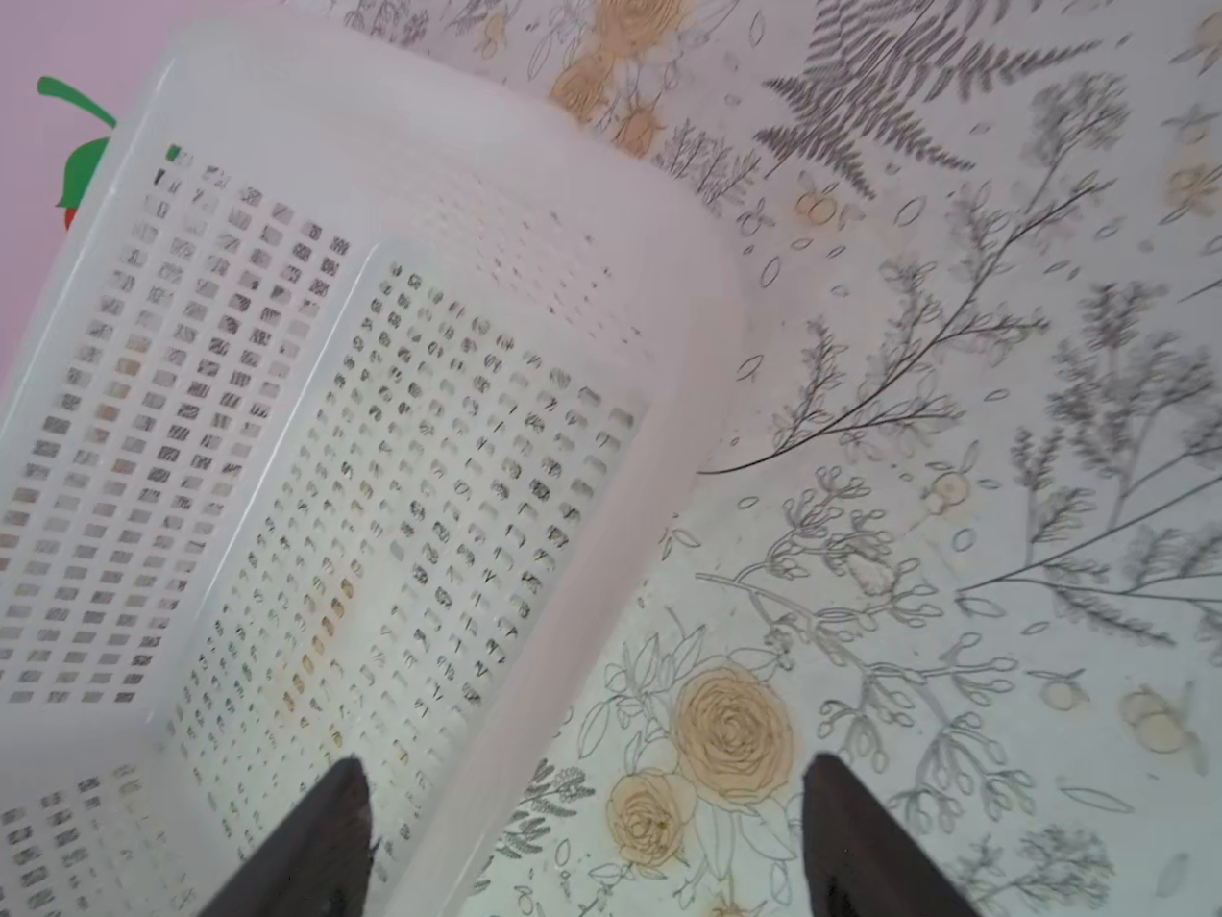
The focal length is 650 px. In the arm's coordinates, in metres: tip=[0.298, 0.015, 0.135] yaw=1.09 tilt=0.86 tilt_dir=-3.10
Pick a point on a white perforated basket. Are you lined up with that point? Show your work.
White perforated basket: pixel (356, 420)
Where the gripper would land if lowered vertically: (780, 693)
Error right in the image ≈ -0.189 m
Error up in the image ≈ 0.105 m
Image right, in the arm's axes = (cos(yaw), sin(yaw)) = (cos(1.09), sin(1.09)) = (0.462, 0.887)
Image up, in the arm's axes = (-sin(yaw), cos(yaw)) = (-0.887, 0.462)
Move = error right × image right + error up × image up = -0.189 × (0.462, 0.887) + 0.105 × (-0.887, 0.462) = (-0.180, -0.119) m
Goal = tip + move = (0.298, 0.015) + (-0.180, -0.119) = (0.118, -0.104) m
Distance to move = √((-0.180)² + (-0.119)²) = 0.216 m
Lined up (within 0.02 m)? 0.216 ≥ 0.02, so no
